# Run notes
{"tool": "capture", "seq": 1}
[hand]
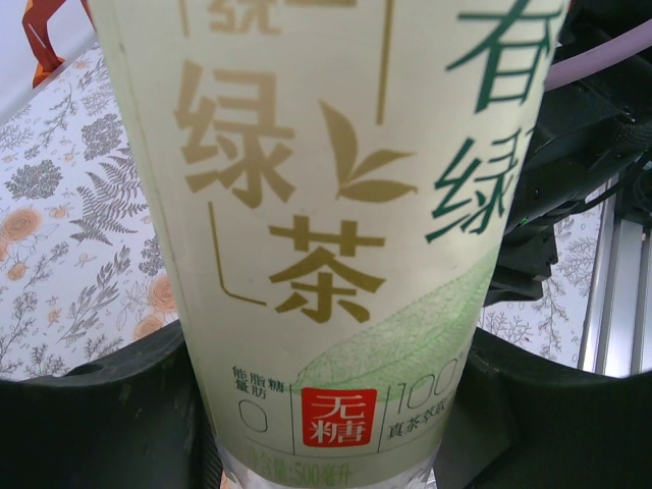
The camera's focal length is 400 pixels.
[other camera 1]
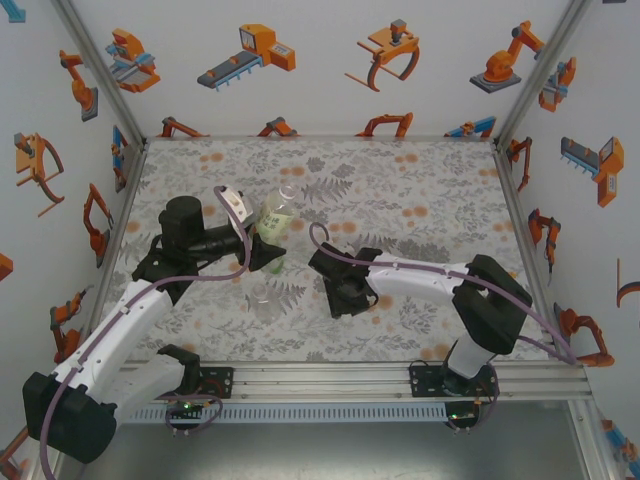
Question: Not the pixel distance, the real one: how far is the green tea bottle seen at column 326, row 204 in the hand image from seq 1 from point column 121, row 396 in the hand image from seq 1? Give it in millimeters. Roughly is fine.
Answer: 46 mm

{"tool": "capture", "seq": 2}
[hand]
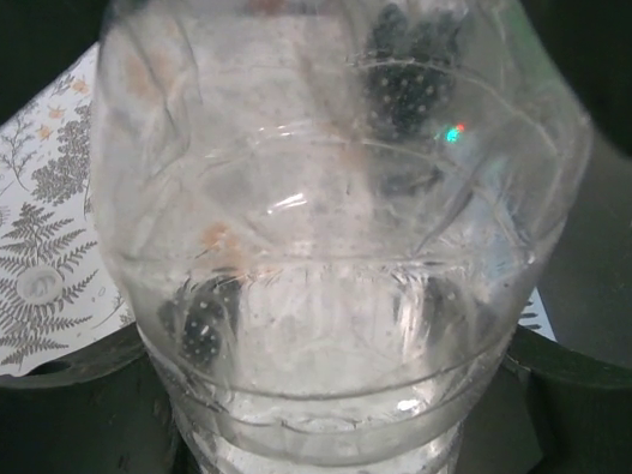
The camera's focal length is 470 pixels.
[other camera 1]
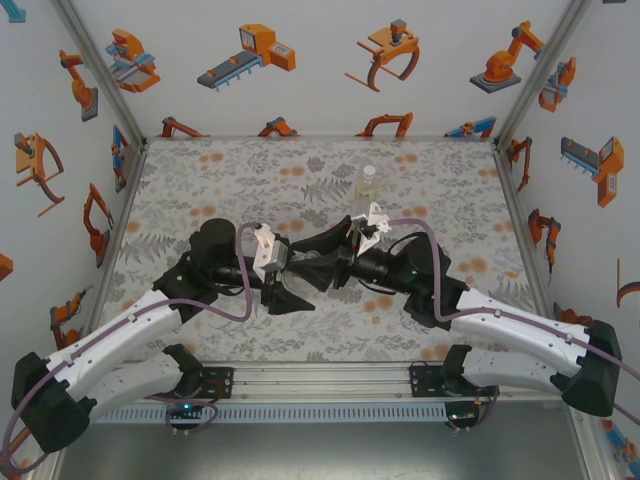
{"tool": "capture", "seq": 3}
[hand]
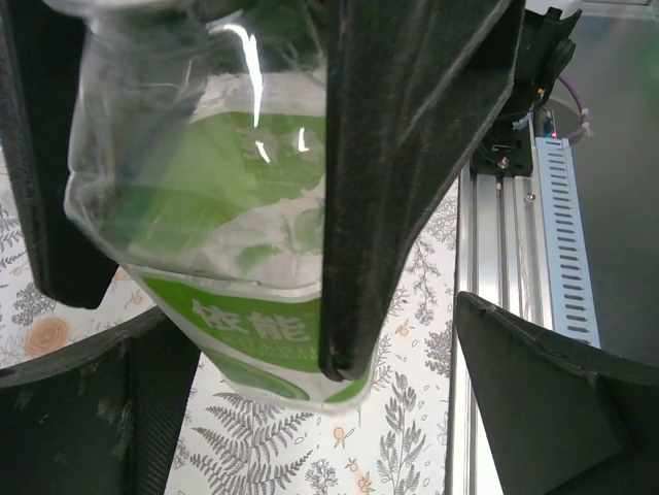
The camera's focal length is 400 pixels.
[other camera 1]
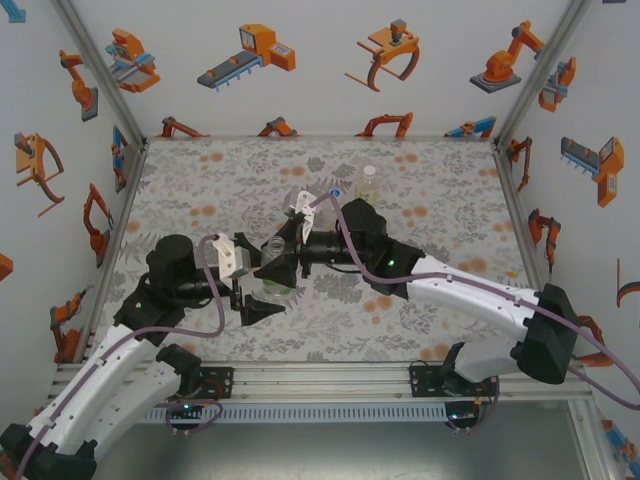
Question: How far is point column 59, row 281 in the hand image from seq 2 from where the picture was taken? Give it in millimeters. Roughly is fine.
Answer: 407 mm

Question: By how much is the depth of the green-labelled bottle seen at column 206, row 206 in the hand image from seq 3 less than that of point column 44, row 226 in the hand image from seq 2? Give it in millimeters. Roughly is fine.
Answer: 366 mm

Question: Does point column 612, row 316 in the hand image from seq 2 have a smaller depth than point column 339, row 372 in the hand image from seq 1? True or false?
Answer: False

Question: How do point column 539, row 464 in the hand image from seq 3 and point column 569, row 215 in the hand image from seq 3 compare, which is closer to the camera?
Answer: Point column 539, row 464 in the hand image from seq 3

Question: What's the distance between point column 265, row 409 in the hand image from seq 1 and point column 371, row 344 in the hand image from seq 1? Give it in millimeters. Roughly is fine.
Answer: 27 mm

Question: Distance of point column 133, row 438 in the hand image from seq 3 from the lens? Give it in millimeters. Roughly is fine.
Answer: 95 mm

